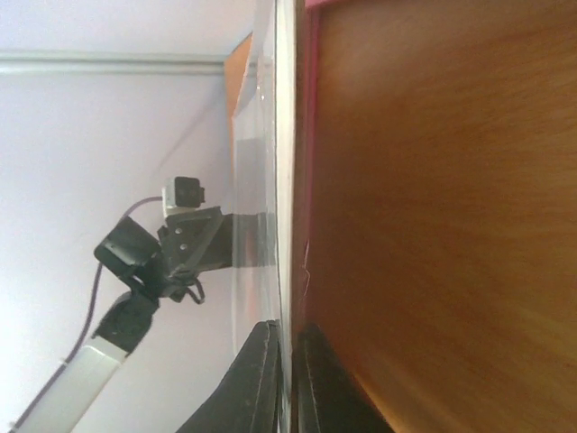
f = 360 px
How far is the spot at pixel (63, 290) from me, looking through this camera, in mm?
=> 671
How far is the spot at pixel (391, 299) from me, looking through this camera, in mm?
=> 227
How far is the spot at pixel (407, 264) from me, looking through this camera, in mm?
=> 207
